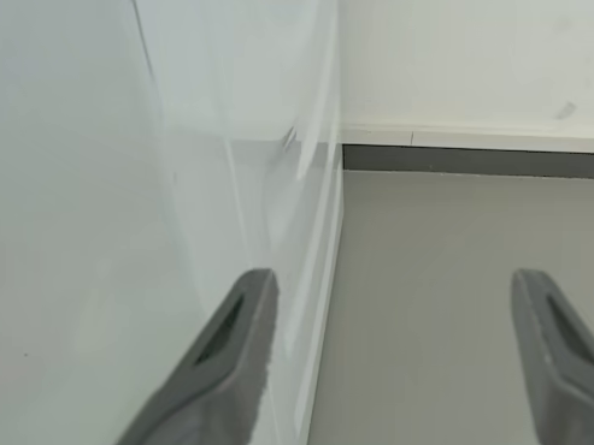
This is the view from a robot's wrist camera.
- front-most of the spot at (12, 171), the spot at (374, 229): The spot at (12, 171)
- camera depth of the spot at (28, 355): 0.273 m
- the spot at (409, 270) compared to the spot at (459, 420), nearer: The spot at (459, 420)
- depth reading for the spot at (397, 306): 0.674 m
